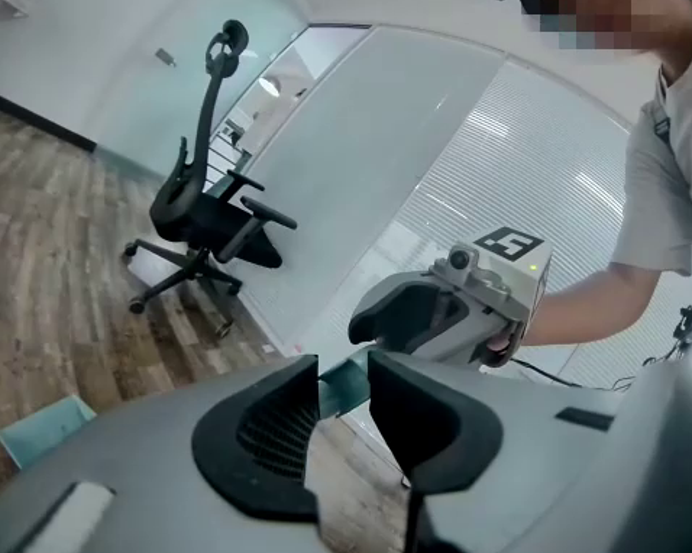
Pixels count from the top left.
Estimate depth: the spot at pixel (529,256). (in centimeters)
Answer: Close to 15.9 centimetres.
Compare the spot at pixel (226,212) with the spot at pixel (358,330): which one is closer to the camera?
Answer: The spot at pixel (358,330) is the nearer one.
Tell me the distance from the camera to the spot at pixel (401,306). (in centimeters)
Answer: It's 19.3 centimetres away.
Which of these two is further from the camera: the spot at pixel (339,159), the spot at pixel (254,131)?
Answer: The spot at pixel (254,131) is further.
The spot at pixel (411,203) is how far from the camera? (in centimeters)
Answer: I'd estimate 103.8 centimetres.
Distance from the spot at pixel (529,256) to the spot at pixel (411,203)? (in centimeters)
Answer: About 96.2 centimetres, straight-line.
